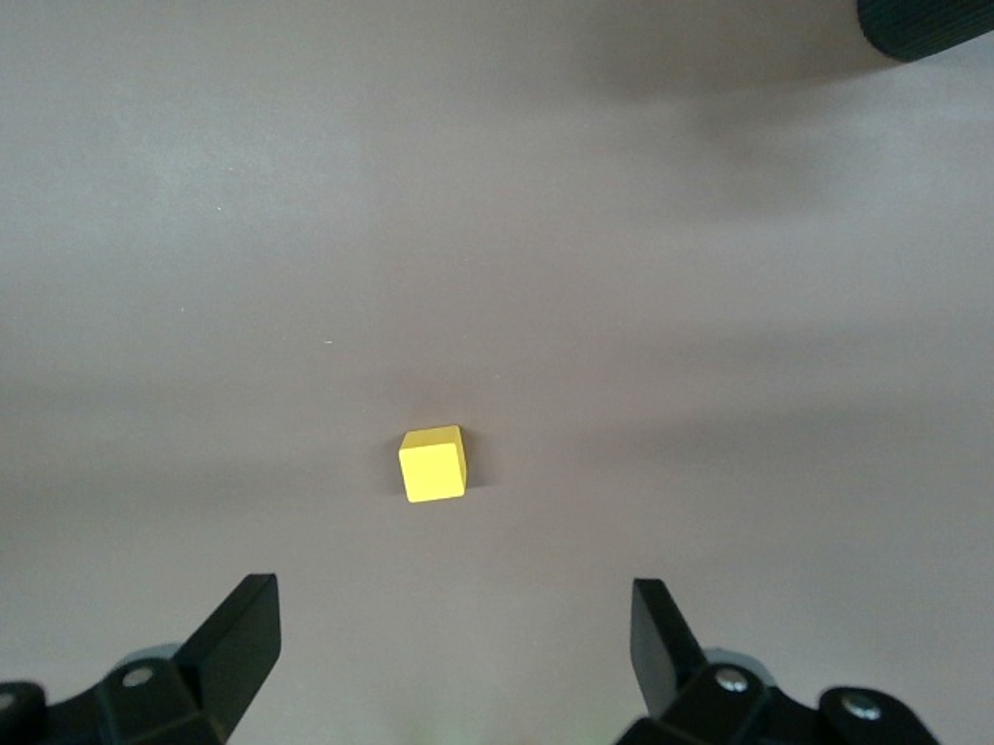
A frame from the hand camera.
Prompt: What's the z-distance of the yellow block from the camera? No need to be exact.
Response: 50 centimetres

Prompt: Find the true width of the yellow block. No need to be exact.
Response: 5 centimetres

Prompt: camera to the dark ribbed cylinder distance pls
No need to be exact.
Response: 42 centimetres

